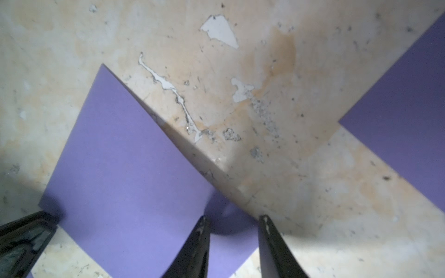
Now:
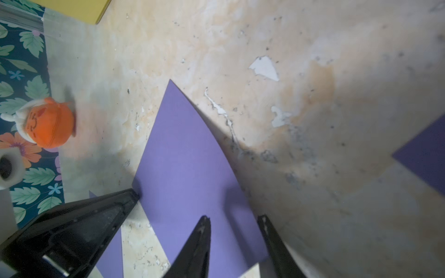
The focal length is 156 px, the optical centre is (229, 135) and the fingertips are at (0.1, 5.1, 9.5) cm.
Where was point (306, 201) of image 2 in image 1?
[270, 172]
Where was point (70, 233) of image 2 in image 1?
out of view
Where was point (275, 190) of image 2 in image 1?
[239, 167]
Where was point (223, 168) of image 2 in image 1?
[173, 157]
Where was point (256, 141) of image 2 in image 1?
[217, 120]
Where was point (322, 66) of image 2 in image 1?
[283, 34]
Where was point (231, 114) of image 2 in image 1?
[182, 89]
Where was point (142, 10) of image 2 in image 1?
out of view
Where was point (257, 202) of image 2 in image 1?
[222, 183]
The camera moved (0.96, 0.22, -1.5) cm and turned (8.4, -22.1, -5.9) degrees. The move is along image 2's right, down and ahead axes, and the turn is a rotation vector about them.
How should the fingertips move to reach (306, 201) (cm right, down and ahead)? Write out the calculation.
Same point in image 1: (270, 172)
Lens distortion: small
Without the rotation = (270, 172) rotated by (-8.4, 22.1, 5.9) degrees = (344, 217)
Shift in x = 344 − 306 = 38 px
Pixels from centre = 344 − 229 = 115 px
Depth = (focal length × move right − pixels from centre × move ahead) / shift = (156 × 0.96 − 115 × (-1.5)) / 38 = (149.76 − (-172.5)) / 38 = 322.26 / 38 = 8.5 cm
Right of the camera ≈ 4.2 cm
Down from the camera ≈ 3.3 cm
From the fingertips = (right, down, depth) − fingertips = (4.2, 3.3, 8.5) − (0.1, 5.1, 9.5) = (4.1, -1.8, -1.0) cm
Between the fingers? no
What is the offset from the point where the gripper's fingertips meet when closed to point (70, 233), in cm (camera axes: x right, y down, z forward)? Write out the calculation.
Same point in image 1: out of view, so can't triangulate
Depth by eye ≈ 14.1 cm
Right of the camera ≈ -14.4 cm
Down from the camera ≈ 8.3 cm
From the fingertips = (right, down, depth) − fingertips = (-14.4, 8.3, 14.1) − (0.1, 5.1, 9.5) = (-14.5, 3.2, 4.6) cm
Between the fingers? no
